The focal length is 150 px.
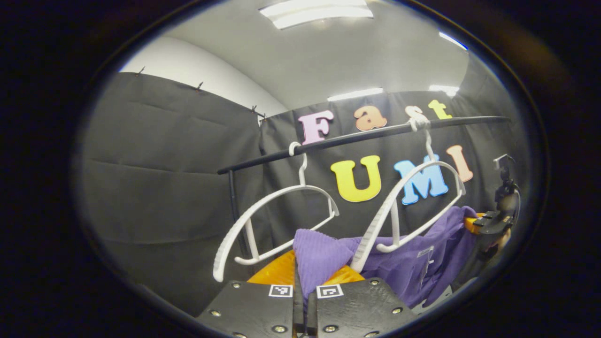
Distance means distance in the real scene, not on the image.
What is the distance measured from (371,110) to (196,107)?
1256mm

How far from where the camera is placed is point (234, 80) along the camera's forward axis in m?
1.52

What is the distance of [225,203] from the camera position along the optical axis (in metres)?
0.81

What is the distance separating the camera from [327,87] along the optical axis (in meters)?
2.32

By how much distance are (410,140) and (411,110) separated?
291 mm

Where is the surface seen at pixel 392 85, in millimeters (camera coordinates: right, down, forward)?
(1674, -1755, 1929)

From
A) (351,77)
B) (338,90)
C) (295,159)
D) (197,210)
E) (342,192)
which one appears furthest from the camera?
(338,90)

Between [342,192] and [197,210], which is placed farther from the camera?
[342,192]

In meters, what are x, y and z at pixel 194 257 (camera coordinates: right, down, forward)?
(-0.550, 0.514, 0.499)

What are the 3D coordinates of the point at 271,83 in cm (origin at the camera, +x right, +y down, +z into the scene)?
(-51.1, -172.5, 219.0)

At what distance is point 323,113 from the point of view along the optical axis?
1109 mm

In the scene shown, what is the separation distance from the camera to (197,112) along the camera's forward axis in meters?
0.77

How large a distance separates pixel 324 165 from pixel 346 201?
0.978ft

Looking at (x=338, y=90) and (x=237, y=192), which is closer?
(x=237, y=192)

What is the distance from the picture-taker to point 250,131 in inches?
47.94

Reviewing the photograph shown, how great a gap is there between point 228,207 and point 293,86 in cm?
248.4

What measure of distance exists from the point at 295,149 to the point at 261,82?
2.59m

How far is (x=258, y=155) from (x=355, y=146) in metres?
0.77

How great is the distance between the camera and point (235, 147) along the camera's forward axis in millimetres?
1021

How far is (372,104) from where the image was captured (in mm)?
938

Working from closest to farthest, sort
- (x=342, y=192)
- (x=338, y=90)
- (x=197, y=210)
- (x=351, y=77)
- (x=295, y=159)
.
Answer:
(x=197, y=210) → (x=342, y=192) → (x=295, y=159) → (x=351, y=77) → (x=338, y=90)

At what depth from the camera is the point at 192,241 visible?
0.54m

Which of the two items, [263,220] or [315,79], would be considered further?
[315,79]
